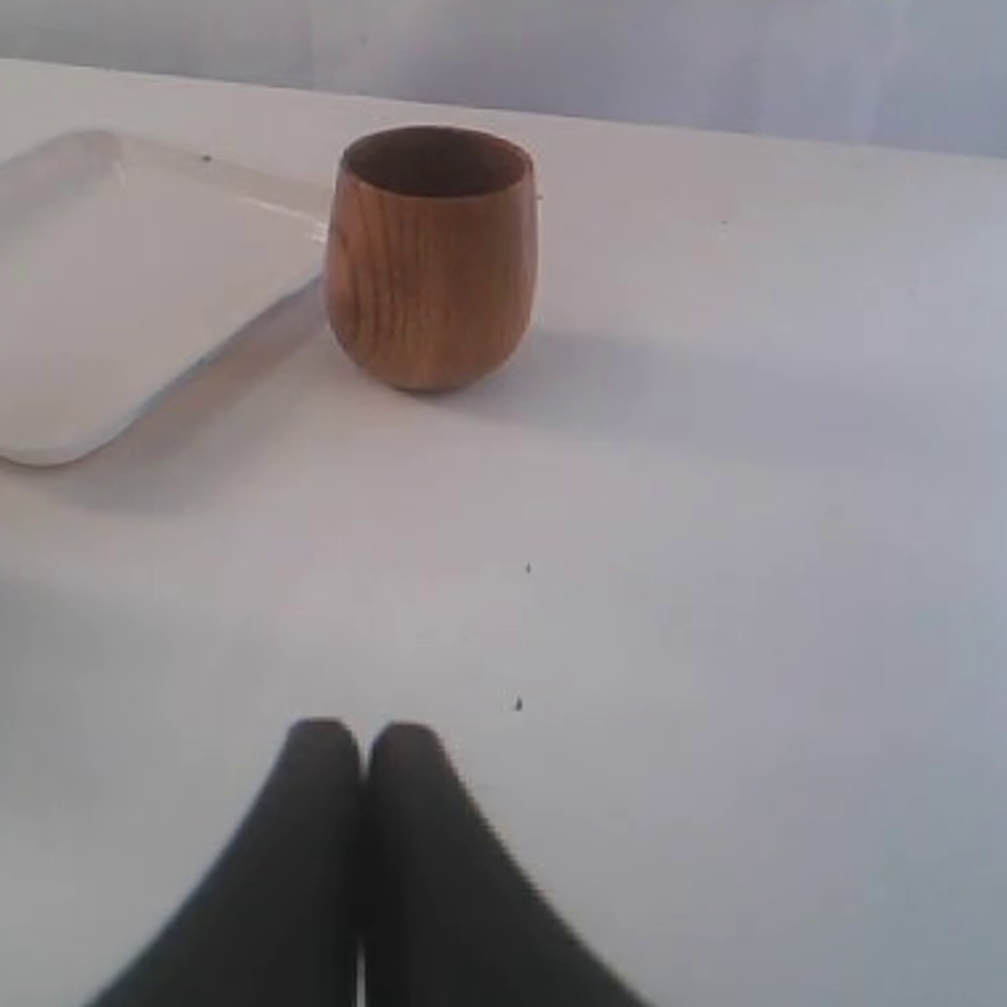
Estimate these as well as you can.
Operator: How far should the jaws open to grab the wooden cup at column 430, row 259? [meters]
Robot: approx. 0.073 m
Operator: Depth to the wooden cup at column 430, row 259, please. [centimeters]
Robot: approx. 43.4 cm
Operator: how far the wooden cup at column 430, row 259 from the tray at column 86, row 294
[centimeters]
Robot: approx. 16.1 cm
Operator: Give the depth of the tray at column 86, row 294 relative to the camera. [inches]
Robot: approx. 20.7 in
